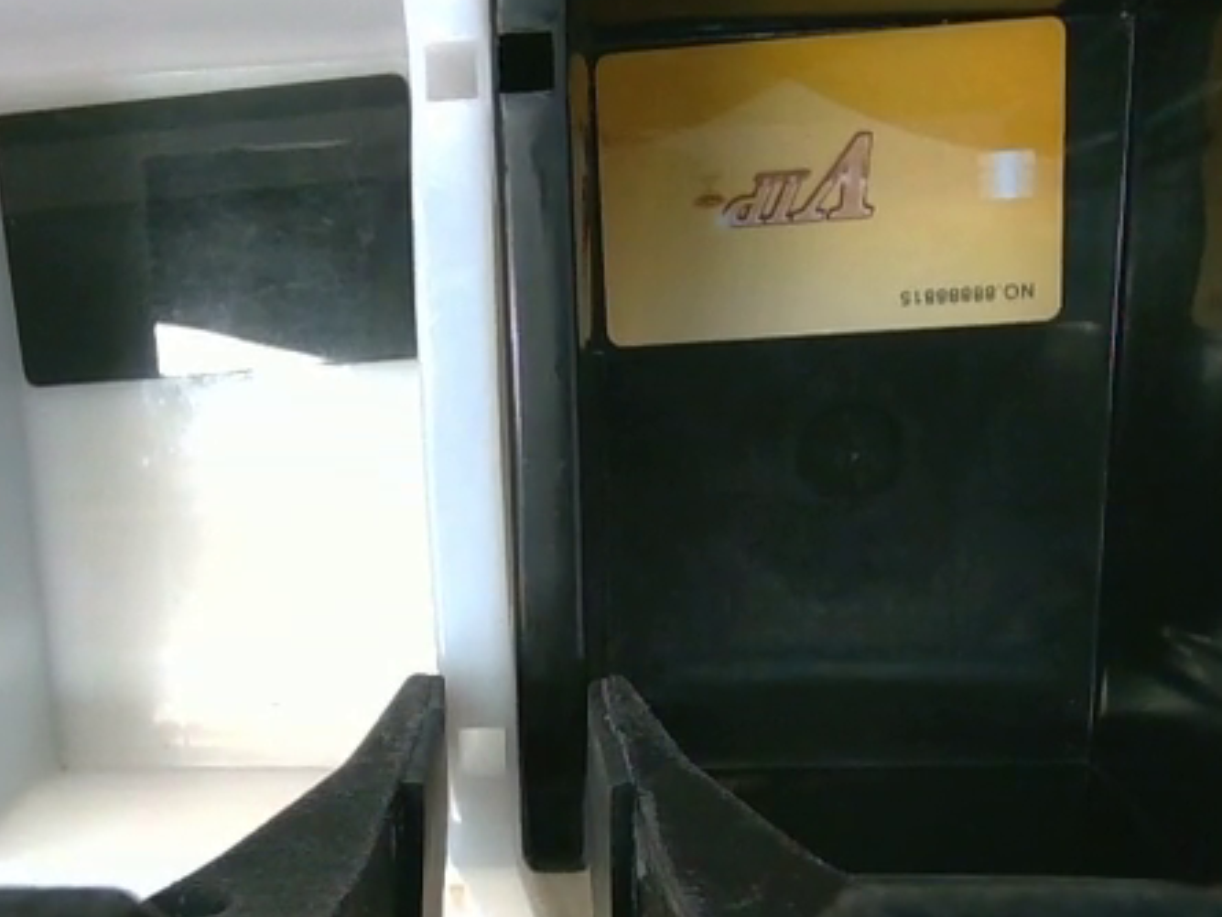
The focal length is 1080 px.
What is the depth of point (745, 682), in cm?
22.2
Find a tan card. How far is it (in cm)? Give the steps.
Location: (860, 179)
Edges: (827, 37), (844, 330)
Size in pixels = √((844 - 827)² + (330 - 37)²) = 293 px
Physical size ≈ 5.2 cm
Depth = focal length × physical size / size in pixels = 1080 × 5.2 / 293 = 19.2 cm
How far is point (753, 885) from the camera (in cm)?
7.8
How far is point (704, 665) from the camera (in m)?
0.223
